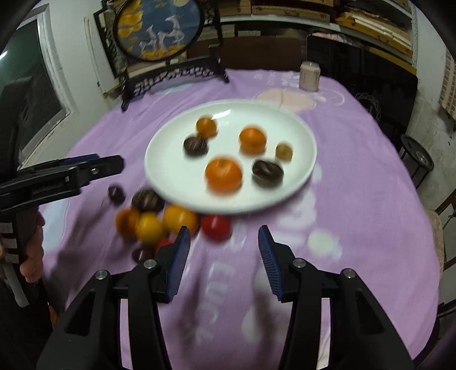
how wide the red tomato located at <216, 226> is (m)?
0.031 m.
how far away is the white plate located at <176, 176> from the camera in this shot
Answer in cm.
24.5 cm.
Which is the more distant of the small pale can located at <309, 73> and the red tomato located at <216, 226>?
The small pale can.
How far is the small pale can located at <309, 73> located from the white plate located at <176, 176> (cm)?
47.3 cm.
